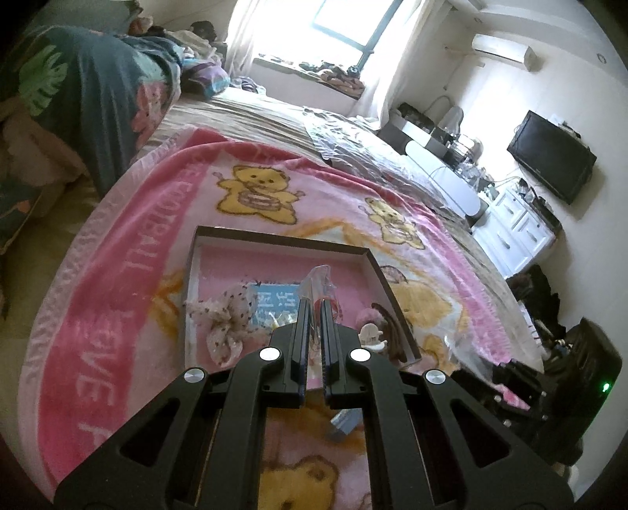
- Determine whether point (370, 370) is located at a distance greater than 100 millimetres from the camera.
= No.
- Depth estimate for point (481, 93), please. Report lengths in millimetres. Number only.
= 1719
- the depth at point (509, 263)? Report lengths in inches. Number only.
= 48.6
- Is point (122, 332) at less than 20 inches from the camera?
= Yes.
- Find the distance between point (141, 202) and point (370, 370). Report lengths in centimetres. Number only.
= 43.2
